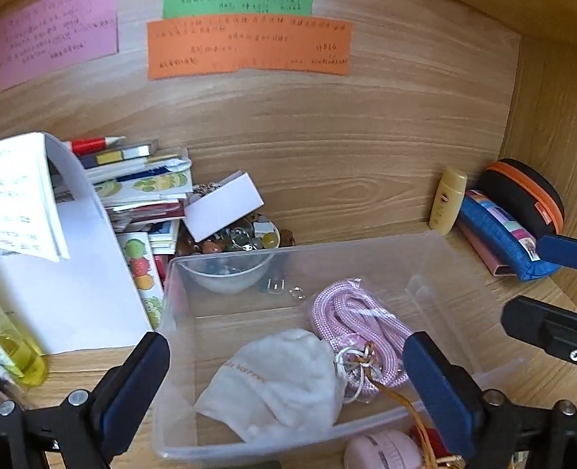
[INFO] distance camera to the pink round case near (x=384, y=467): 12 centimetres.
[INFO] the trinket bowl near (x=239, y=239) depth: 28 centimetres.
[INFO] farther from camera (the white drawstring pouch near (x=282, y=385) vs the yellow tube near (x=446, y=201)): The yellow tube.
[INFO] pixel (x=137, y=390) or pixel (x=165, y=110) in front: Pixel (x=137, y=390).
